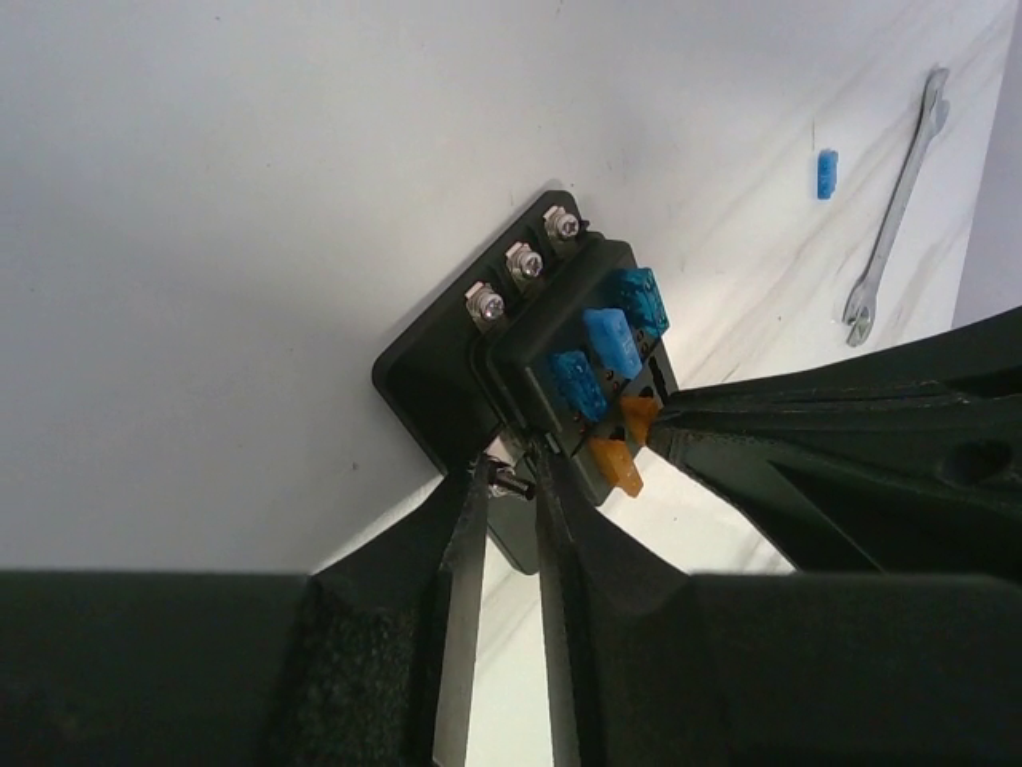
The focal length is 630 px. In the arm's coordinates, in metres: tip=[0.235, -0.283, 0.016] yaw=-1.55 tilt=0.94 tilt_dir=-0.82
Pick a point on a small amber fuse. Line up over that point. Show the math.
Small amber fuse: at (612, 454)
Where the gripper would land: (484, 461)
Error right in the image ≈ 0.021 m
Error up in the image ≈ 0.002 m
Image right, in the arm's axes = (cos(yaw), sin(yaw)) = (cos(-1.55), sin(-1.55)) = (0.021, -1.000)
Image up, in the arm's axes = (-sin(yaw), cos(yaw)) = (1.000, 0.021)
Move = error right × image right + error up × image up = 0.021 × (0.021, -1.000) + 0.002 × (1.000, 0.021) = (0.002, -0.021) m
New position = tip + move = (0.235, -0.283) + (0.002, -0.021) = (0.237, -0.304) m
Distance to move = √(0.002² + (-0.021)²) = 0.021 m
Lined up already (within 0.02 m)? 0.021 ≥ 0.02, so no
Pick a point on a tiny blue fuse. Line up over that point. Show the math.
Tiny blue fuse: at (827, 158)
Where the gripper would land: (484, 461)
Error right in the image ≈ 0.197 m
Error up in the image ≈ 0.073 m
Image right, in the arm's axes = (cos(yaw), sin(yaw)) = (cos(-1.55), sin(-1.55)) = (0.021, -1.000)
Image up, in the arm's axes = (-sin(yaw), cos(yaw)) = (1.000, 0.021)
Move = error right × image right + error up × image up = 0.197 × (0.021, -1.000) + 0.073 × (1.000, 0.021) = (0.077, -0.195) m
New position = tip + move = (0.235, -0.283) + (0.077, -0.195) = (0.312, -0.478) m
Distance to move = √(0.077² + (-0.195)²) = 0.210 m
Lined up already (within 0.02 m)? 0.210 ≥ 0.02, so no
